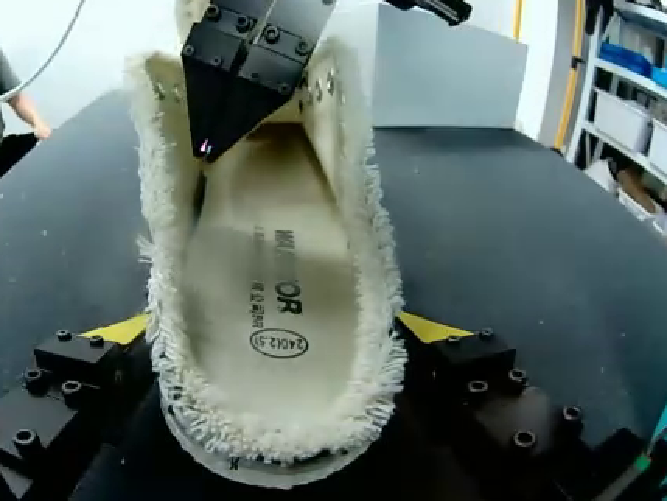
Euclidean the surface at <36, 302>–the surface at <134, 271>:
0.057 m.
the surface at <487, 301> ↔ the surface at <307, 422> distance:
0.122 m.
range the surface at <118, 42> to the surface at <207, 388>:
1.607 m.
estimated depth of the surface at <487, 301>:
0.158 m.
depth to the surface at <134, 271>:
0.141 m.
